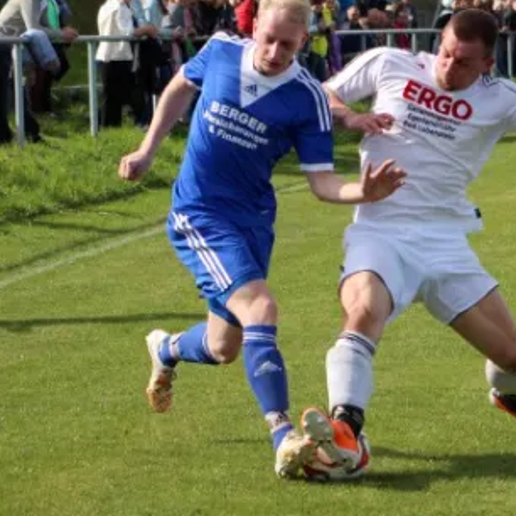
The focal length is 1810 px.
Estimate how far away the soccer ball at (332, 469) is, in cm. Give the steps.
Opposite edges: (305, 477), (368, 443)
Real size ≈ 25.2 cm
Apparent size = √((368 - 305)² + (477 - 443)²) = 72 px
Distance from the camera = focal length × real size / apparent size = 1810 × 25.2 / 72 = 633.5 cm
